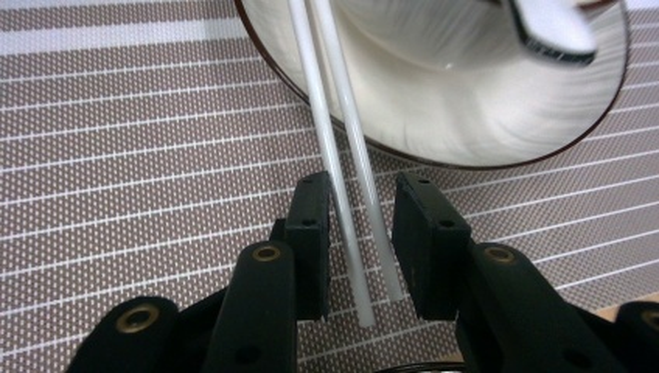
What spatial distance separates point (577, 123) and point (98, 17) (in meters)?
0.209

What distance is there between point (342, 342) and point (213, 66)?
0.416 ft

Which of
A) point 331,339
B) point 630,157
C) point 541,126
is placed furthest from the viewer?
point 630,157

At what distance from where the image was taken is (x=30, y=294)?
0.114 m

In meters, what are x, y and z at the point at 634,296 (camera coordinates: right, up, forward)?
(0.137, -0.049, 0.150)

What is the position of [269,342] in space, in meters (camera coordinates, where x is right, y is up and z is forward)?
(-0.009, -0.023, 0.049)

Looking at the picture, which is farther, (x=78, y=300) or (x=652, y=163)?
(x=652, y=163)

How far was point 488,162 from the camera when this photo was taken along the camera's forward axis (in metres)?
0.123

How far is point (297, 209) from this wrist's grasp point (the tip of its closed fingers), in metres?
0.036

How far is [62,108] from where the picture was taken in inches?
5.24

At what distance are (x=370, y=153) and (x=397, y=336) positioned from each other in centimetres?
7.5

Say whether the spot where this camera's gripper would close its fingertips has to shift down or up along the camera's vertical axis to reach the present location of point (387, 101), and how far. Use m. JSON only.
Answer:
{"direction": "up", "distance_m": 0.044}

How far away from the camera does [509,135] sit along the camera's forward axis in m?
0.146

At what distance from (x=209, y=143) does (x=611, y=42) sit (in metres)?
0.185

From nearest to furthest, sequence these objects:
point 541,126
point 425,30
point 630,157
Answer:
point 425,30 → point 541,126 → point 630,157

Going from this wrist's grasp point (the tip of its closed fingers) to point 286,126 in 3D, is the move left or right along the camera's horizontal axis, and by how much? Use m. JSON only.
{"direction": "left", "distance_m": 0.027}

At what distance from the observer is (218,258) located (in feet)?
0.415

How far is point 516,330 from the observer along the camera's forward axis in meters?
0.049

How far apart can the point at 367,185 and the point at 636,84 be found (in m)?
0.192

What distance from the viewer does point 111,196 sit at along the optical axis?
0.127 meters

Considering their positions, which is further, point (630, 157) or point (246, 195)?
point (630, 157)

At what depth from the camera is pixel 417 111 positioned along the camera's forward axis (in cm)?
15.1

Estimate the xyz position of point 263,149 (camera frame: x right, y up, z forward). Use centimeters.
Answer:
(-2.7, 1.5, 14.1)

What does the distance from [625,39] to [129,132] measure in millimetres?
218

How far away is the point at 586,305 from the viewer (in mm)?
144

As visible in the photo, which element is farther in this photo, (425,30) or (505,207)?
(505,207)

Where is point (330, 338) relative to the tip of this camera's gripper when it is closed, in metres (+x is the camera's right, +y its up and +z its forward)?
(-0.008, -0.050, 0.012)
